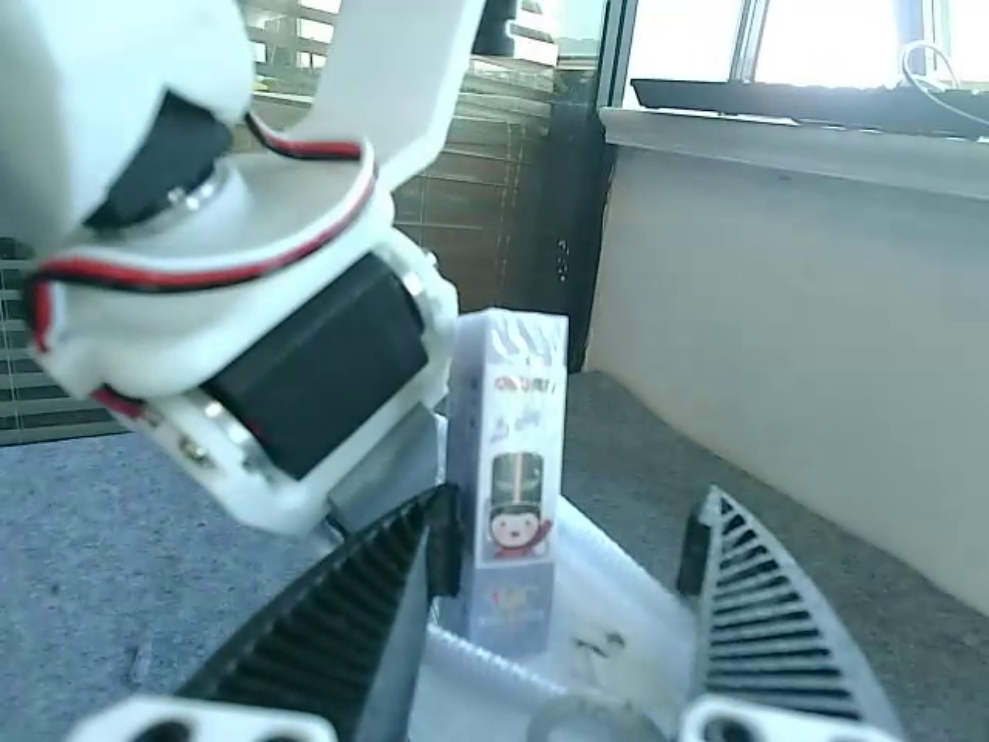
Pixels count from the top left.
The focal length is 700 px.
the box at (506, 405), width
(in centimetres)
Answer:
2.1 centimetres
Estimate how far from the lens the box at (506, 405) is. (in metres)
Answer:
0.129 metres
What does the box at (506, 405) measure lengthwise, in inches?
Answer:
2.5 inches
